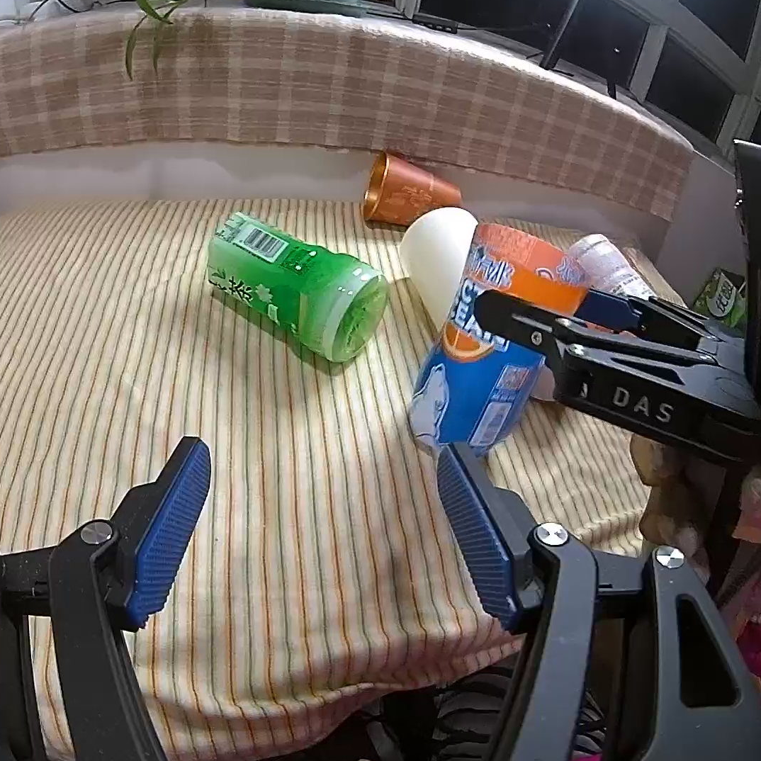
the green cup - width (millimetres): 58
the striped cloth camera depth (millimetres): 268
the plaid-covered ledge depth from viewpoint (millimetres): 364
